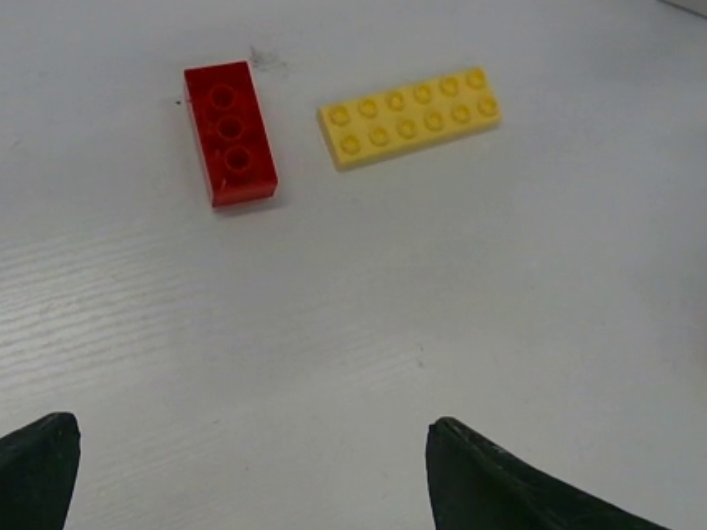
- 5 cm wide hole, the red lego @ x=224, y=106 pass or not
- Yes
- Could you tell me the width of the yellow lego plate @ x=374, y=127? In cm, please.
- The physical width of the yellow lego plate @ x=374, y=127 comes out to 3.5 cm.
- The length of the red lego @ x=224, y=106 is what? In cm, please.
- Judging from the image, the red lego @ x=224, y=106 is about 6.6 cm long.
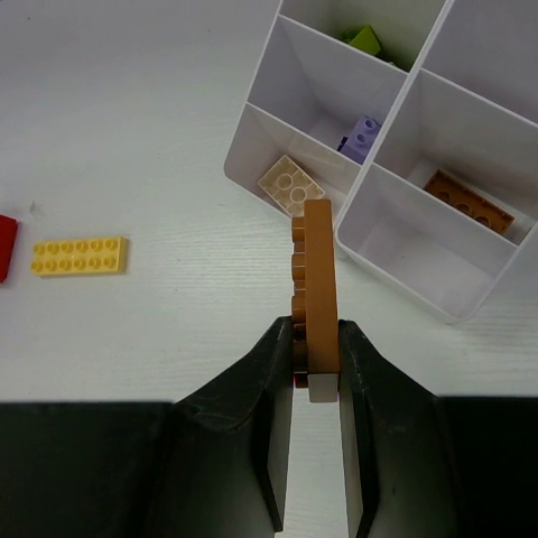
- 5 cm wide hole, the yellow brick @ x=96, y=254 pass or not
- Yes
